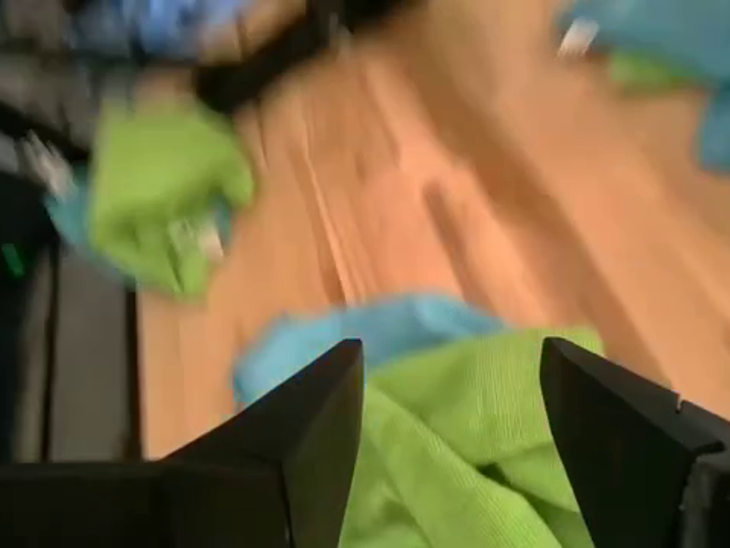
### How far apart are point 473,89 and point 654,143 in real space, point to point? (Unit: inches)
6.1

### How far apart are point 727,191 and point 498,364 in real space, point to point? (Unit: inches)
6.8

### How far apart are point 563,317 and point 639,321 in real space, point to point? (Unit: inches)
1.7

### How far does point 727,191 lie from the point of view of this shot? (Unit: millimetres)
271

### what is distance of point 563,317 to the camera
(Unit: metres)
0.298

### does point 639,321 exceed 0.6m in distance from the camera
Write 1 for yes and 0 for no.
0

